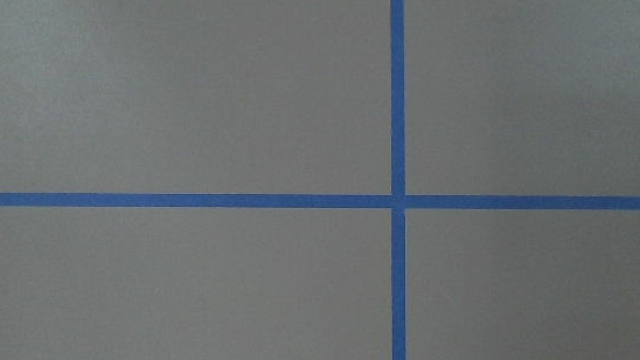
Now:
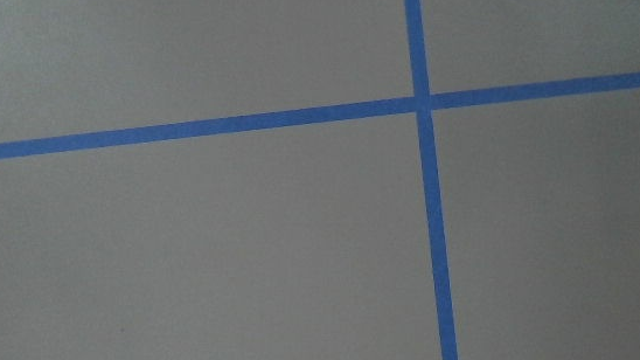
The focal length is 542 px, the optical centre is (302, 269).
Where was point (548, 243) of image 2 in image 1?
[495, 336]
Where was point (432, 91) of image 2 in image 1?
[407, 193]
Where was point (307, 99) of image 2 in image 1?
[298, 187]
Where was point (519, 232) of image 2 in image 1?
[470, 322]
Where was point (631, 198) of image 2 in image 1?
[572, 304]
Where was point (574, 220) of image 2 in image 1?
[520, 318]
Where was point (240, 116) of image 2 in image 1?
[238, 194]
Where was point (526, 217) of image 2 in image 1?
[478, 311]
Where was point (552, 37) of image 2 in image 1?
[515, 158]
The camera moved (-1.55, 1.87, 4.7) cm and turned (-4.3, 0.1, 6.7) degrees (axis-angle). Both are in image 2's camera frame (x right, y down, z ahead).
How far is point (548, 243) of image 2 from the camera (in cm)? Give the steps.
Same point in image 1: (495, 336)
Lens distortion: small
With the camera's turn undone = (495, 336) rotated by (4.3, -0.1, -6.7) degrees = (497, 272)
Shift in x = 497 − 548 = -51 px
Pixels from centre = 497 − 302 = 195 px
Depth = (focal length × move right − pixels from centre × move ahead) / shift = (542 × (-1.55) − 195 × 4.7) / (-51) = (-840.1 − 916.5) / (-51) = -1756.6 / (-51) = 34.4 cm
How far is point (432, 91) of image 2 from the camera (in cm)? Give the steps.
Same point in image 1: (407, 193)
Lens distortion: small
With the camera's turn undone = (407, 193) rotated by (4.3, -0.1, -6.7) degrees = (395, 139)
Shift in y = 139 − 91 = 48 px
Pixels from centre = 139 − 269 = -130 px
Depth = (focal length × move down − pixels from centre × move ahead) / shift = (542 × 1.87 − (-130) × 4.7) / 48 = (1013.54 − (-611)) / 48 = 1624.54 / 48 = 33.8 cm
